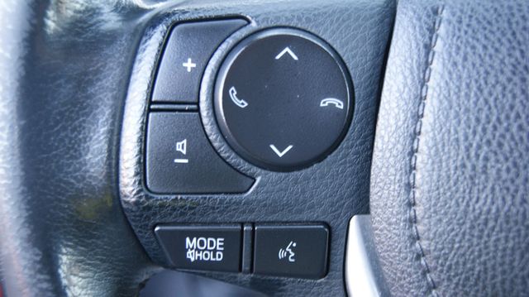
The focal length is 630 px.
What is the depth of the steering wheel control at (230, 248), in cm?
18.1
